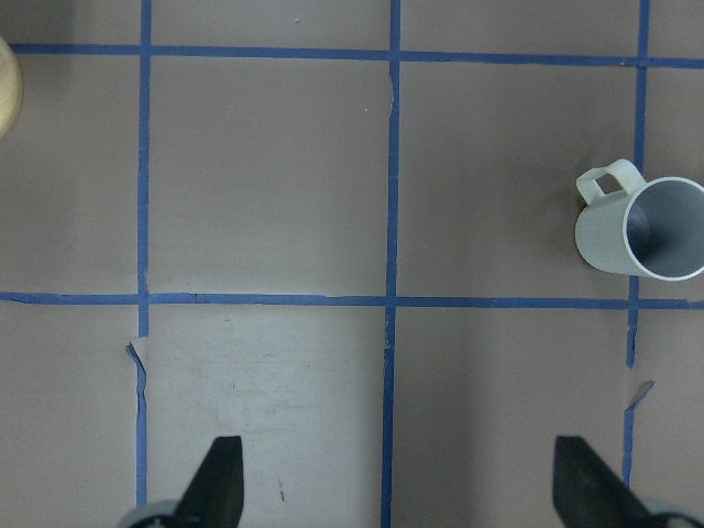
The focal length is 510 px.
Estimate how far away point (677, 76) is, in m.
0.500
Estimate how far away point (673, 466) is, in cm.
51.0
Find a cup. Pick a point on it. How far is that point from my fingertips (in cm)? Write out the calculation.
Where the fingertips would meet: pixel (394, 449), depth ≈ 16.0 cm
Cup: pixel (641, 230), depth ≈ 50.1 cm
Ahead = object depth − fingertip depth = 50.1 − 16.0 = 34.1 cm
Right of the fingertips ≈ 27.0 cm
Down from the fingertips ≈ -9.3 cm
Distance = √(ahead² + right² + down²) = √(34.1² + 27.0² + (-9.3)²) = 44.5 cm
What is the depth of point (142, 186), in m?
0.493
